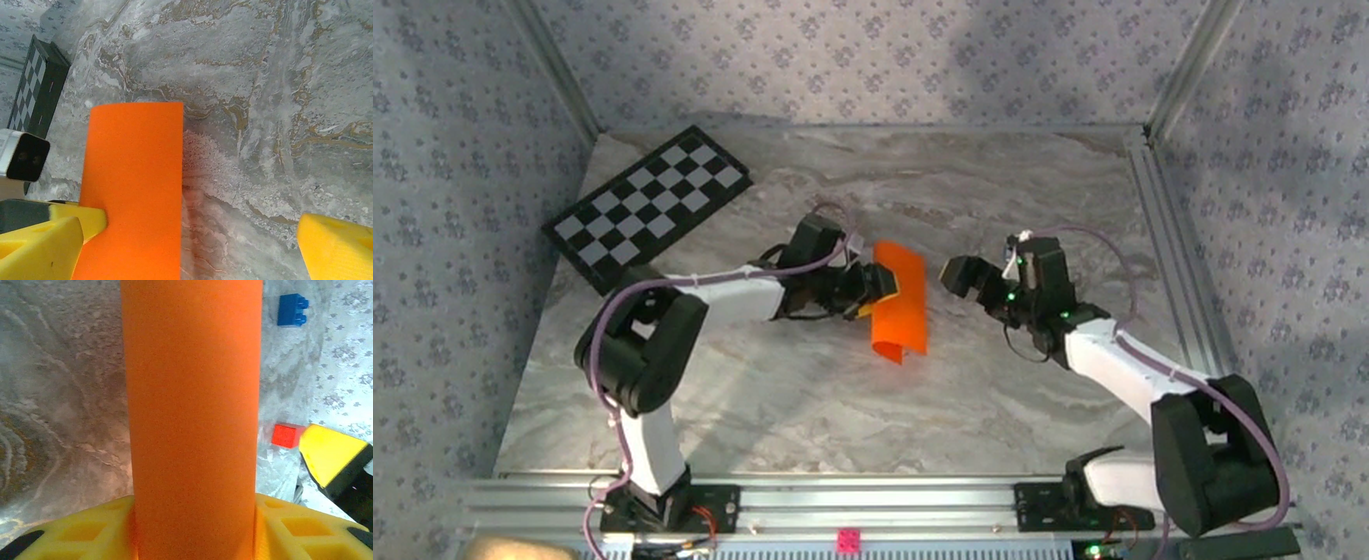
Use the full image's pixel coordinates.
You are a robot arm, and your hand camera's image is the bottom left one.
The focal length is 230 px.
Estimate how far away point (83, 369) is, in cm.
10.3
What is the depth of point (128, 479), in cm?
13.7
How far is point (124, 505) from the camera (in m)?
0.079
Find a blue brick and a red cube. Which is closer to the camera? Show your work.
Blue brick: pixel (292, 309), depth ≈ 25.0 cm
Red cube: pixel (286, 436), depth ≈ 32.1 cm
Compare the depths: 25.0 < 32.1
Closer: blue brick
